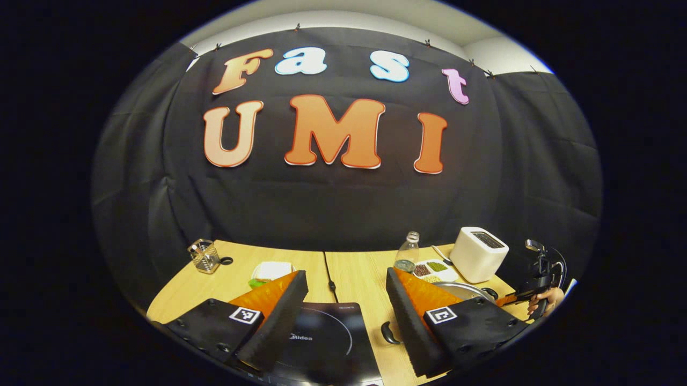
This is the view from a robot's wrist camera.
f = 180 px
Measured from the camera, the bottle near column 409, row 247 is 37.6 centimeters away.
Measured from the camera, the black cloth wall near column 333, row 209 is 65.9 centimeters away.
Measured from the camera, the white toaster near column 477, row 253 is 37.3 centimeters away.
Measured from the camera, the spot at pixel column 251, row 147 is 56.1 centimeters away.
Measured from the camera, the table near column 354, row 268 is 53.1 centimeters away.
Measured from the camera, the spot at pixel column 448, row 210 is 65.4 centimeters away.
